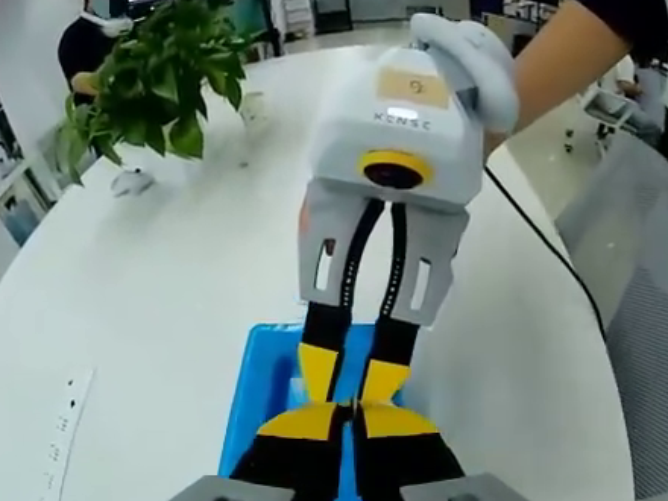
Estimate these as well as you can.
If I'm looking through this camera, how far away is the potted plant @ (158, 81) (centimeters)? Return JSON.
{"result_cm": 37}
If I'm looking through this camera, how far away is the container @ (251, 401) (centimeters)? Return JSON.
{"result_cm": 23}
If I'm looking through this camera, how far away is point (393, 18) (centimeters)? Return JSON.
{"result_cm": 490}
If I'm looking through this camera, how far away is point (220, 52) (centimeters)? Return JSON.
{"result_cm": 43}
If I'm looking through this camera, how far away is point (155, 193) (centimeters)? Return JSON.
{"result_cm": 57}
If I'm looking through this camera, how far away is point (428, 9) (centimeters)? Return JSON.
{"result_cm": 459}
